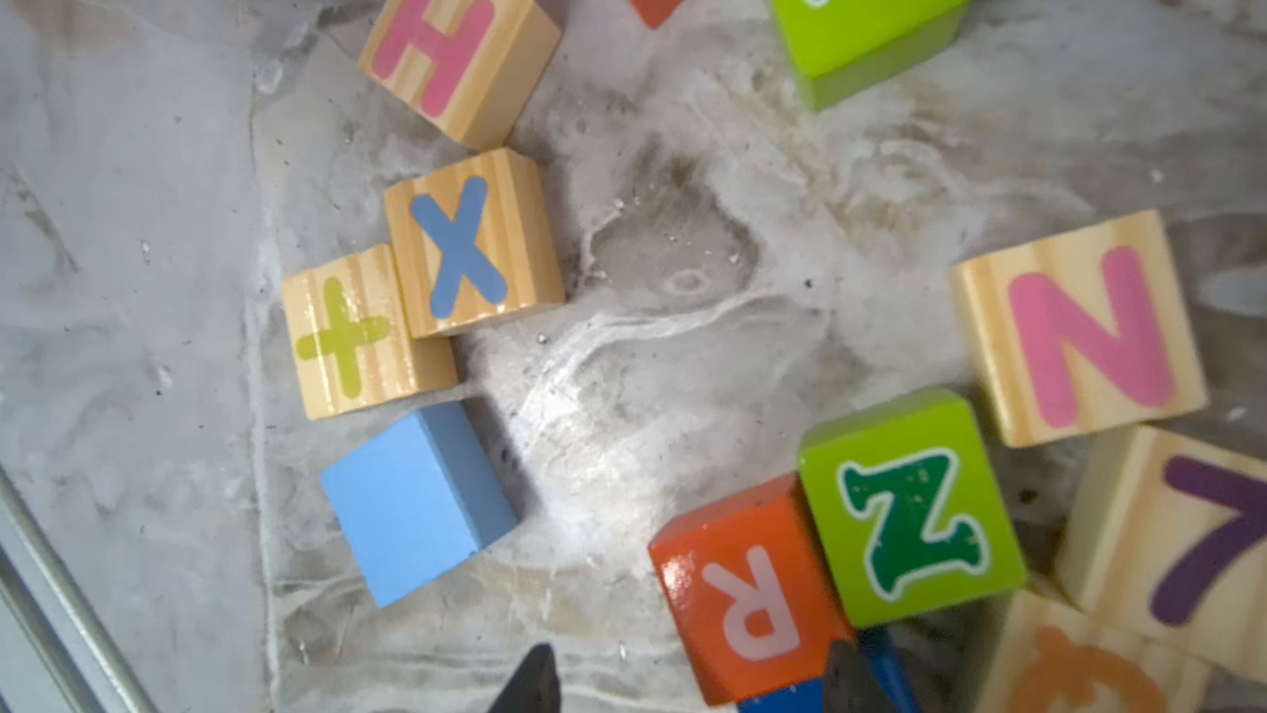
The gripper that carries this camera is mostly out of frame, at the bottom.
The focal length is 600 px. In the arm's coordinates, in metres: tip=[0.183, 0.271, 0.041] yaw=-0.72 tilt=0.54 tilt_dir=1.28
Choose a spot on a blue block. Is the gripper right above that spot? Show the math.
Blue block: pixel (416, 491)
Where the gripper would land: (713, 636)
Offset right in the picture ≈ -0.061 m
Offset up in the picture ≈ 0.021 m
Picture right, in the arm's axes = (cos(yaw), sin(yaw)) = (cos(-0.72), sin(-0.72)) = (0.752, -0.659)
Picture up, in the arm's axes = (-sin(yaw), cos(yaw)) = (0.659, 0.752)
Move = offset right · picture right + offset up · picture up = -0.061 · (0.752, -0.659) + 0.021 · (0.659, 0.752) = (-0.032, 0.056) m
Target = tip + move = (0.183, 0.271) + (-0.032, 0.056) = (0.151, 0.327) m
Length of the move = √((-0.032)² + 0.056²) = 0.064 m
Lined up (within 0.02 m)? 0.064 ≥ 0.02, so no
